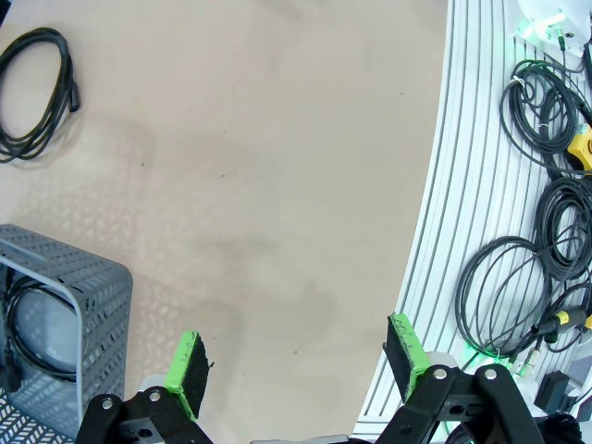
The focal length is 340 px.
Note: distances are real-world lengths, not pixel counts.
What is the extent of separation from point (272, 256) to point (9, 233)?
0.292 metres

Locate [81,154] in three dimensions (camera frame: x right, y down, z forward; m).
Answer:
(-0.227, -0.075, 0.302)

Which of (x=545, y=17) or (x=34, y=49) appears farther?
(x=545, y=17)

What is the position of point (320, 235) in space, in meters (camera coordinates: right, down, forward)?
(0.026, 0.010, 0.331)

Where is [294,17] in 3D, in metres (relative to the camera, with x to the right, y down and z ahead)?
(0.001, -0.222, 0.309)

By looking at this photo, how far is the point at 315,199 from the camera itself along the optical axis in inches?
12.89

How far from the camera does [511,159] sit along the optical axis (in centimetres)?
49.4

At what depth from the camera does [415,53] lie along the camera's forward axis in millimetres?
323

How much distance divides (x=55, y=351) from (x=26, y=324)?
52 millimetres

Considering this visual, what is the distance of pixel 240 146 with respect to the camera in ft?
1.039

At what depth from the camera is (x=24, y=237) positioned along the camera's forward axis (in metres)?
0.274

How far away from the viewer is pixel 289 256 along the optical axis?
1.083 ft

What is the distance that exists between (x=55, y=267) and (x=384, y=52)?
381mm

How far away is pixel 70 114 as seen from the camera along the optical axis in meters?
0.296

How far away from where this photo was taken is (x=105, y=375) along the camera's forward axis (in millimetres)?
264

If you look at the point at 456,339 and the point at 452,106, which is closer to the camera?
the point at 452,106

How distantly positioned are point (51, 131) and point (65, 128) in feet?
0.078

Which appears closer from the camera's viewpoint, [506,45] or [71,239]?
[71,239]

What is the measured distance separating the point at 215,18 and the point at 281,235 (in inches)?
9.56

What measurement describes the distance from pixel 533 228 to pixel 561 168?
132mm

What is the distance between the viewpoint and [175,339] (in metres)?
0.327
